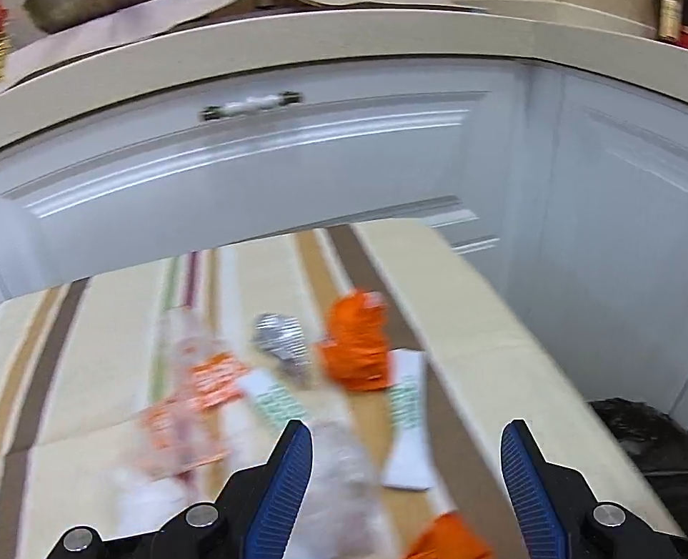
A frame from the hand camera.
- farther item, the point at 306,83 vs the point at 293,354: the point at 306,83
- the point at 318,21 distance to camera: 44.2 centimeters
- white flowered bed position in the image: white flowered bed not visible
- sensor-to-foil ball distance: 28.9 centimeters
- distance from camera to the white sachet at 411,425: 22.5 centimeters
